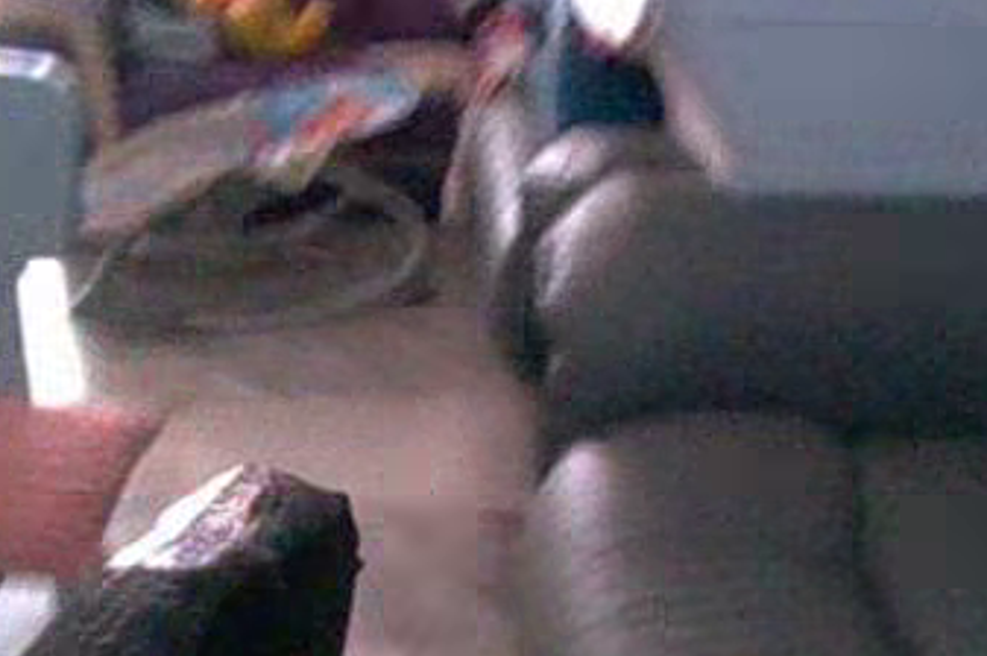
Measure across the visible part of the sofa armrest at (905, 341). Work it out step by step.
True span ≈ 17.4 cm
Opposite edges: (904, 428), (907, 202)
Span in the image = √((907 − 904)² + (428 − 202)²) = 226 px
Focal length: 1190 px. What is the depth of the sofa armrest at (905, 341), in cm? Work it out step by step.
Distance = focal length × true span ÷ span in the image = 1190 × 17.4 ÷ 226 = 91.6 cm
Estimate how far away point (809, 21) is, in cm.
86.1
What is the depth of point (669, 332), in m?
0.856
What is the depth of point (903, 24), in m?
0.872
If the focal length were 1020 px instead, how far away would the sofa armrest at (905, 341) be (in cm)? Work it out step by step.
Distance = focal length × true span ÷ span in the image = 1020 × 17.4 ÷ 226 = 78.5 cm
